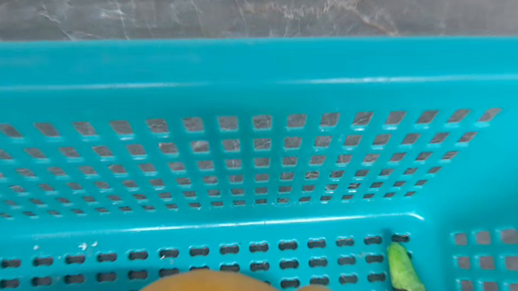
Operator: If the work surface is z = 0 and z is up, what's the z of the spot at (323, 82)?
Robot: 4.1 inches
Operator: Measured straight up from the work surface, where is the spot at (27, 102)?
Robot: 4.0 inches
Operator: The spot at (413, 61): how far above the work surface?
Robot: 4.2 inches
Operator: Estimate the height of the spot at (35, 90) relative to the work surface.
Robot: 4.1 inches
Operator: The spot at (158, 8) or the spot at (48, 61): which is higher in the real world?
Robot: the spot at (48, 61)
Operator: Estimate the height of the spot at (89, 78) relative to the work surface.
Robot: 4.2 inches
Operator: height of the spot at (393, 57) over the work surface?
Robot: 4.2 inches
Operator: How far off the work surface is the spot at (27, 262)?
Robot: 0.0 inches
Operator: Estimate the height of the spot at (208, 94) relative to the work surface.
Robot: 4.0 inches
